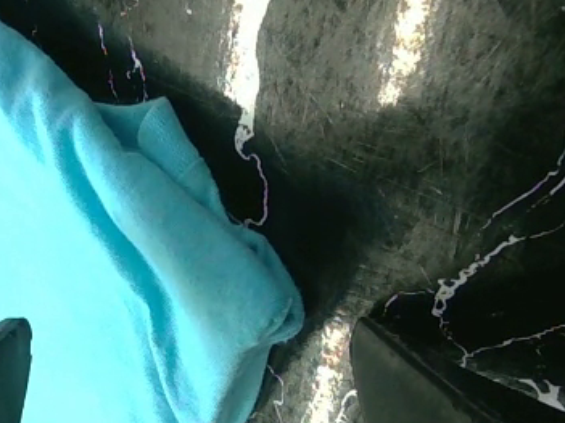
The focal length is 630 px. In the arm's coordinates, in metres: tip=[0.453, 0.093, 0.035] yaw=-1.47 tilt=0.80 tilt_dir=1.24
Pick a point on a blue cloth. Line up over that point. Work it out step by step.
Blue cloth: pixel (60, 209)
Where the gripper would land: (196, 325)
Error right in the picture ≈ -0.055 m
Error up in the picture ≈ 0.011 m
Picture right, in the arm's axes = (cos(yaw), sin(yaw)) = (cos(-1.47), sin(-1.47)) = (0.101, -0.995)
Picture up, in the arm's axes = (-sin(yaw), cos(yaw)) = (0.995, 0.101)
Move = error right * picture right + error up * picture up = -0.055 * (0.101, -0.995) + 0.011 * (0.995, 0.101) = (0.005, 0.056) m
Goal = tip + move = (0.453, 0.093) + (0.005, 0.056) = (0.458, 0.149) m
Length of the move = sqrt(0.005^2 + 0.056^2) = 0.056 m
Already lined up (within 0.02 m)? 0.056 >= 0.02, so no
